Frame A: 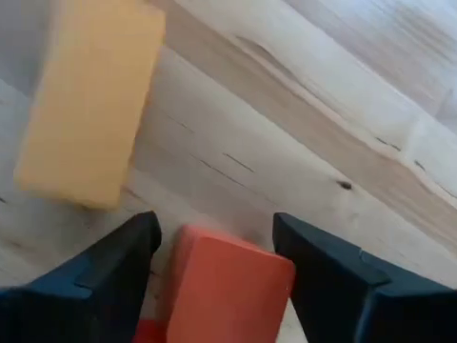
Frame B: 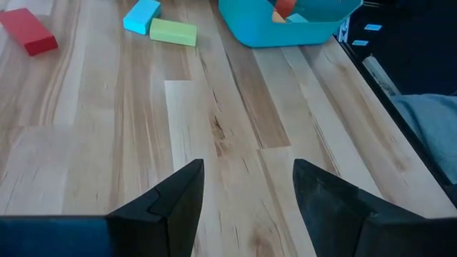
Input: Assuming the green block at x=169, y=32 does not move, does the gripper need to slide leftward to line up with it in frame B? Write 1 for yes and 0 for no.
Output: 1
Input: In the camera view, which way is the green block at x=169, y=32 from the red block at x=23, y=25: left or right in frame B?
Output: right
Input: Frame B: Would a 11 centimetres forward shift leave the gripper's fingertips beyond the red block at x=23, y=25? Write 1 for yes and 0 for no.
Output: 0
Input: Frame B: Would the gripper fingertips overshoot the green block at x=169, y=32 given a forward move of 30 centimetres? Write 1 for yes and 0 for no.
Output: 1
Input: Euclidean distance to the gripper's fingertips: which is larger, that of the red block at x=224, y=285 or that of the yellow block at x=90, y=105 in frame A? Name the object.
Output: yellow block
